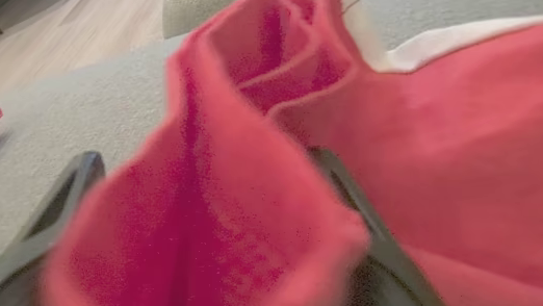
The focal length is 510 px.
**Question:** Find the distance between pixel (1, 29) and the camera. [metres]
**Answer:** 2.107 m

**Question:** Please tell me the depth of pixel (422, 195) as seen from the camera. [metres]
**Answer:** 0.134 m

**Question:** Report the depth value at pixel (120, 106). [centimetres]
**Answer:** 30.0 cm

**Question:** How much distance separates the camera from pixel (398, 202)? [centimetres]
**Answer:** 13.4 cm

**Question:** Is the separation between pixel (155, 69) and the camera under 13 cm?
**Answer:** No

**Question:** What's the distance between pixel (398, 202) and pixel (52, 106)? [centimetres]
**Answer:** 28.7 cm

